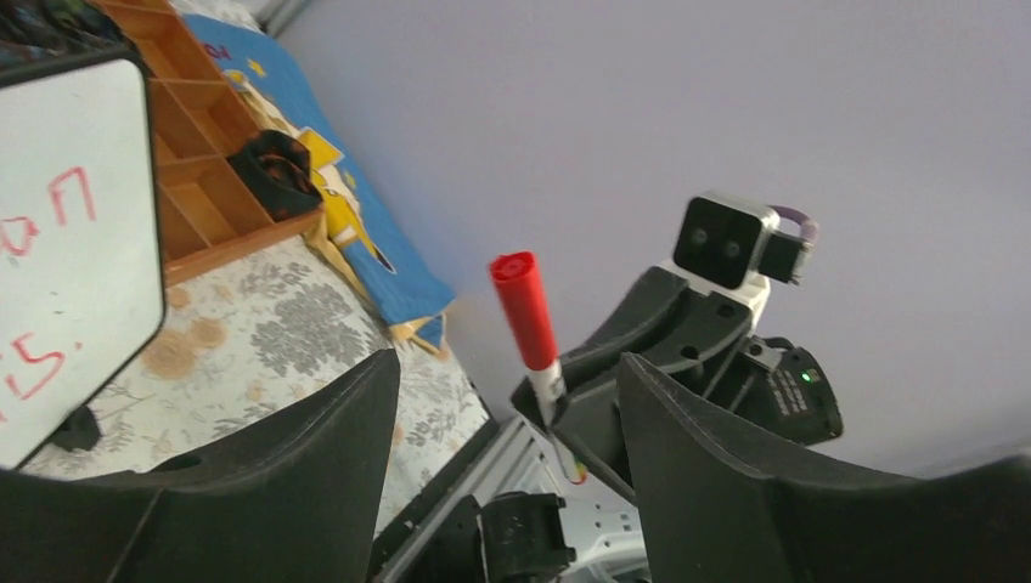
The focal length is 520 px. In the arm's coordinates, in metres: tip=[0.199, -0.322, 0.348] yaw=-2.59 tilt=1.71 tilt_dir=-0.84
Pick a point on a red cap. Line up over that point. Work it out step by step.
Red cap: pixel (513, 267)
Where the gripper would land: (510, 363)
Offset right in the picture: about -0.026 m
Offset up in the picture: about -0.002 m
Picture right, in the arm's axes = (cos(yaw), sin(yaw)) = (cos(-2.59), sin(-2.59)) = (-0.852, -0.524)
Picture up, in the arm's axes = (-sin(yaw), cos(yaw)) = (0.524, -0.852)
Move = offset right * picture right + offset up * picture up = -0.026 * (-0.852, -0.524) + (-0.002) * (0.524, -0.852) = (0.021, 0.015) m
Target = tip + move = (0.199, -0.322) + (0.021, 0.015) = (0.220, -0.307) m
Distance to move = sqrt(0.021^2 + 0.015^2) = 0.026 m
Already lined up (within 0.02 m)? 0.026 >= 0.02, so no
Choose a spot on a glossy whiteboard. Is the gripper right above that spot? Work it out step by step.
Glossy whiteboard: pixel (80, 255)
Where the gripper would land: (510, 363)
Offset right in the picture: about -0.109 m
Offset up in the picture: about 0.136 m
Picture right, in the arm's axes = (cos(yaw), sin(yaw)) = (cos(-2.59), sin(-2.59)) = (-0.852, -0.524)
Picture up, in the arm's axes = (-sin(yaw), cos(yaw)) = (0.524, -0.852)
Move = offset right * picture right + offset up * picture up = -0.109 * (-0.852, -0.524) + 0.136 * (0.524, -0.852) = (0.164, -0.059) m
Target = tip + move = (0.199, -0.322) + (0.164, -0.059) = (0.363, -0.381) m
Distance to move = sqrt(0.164^2 + (-0.059)^2) = 0.174 m
Lined up (within 0.02 m)? 0.174 >= 0.02, so no
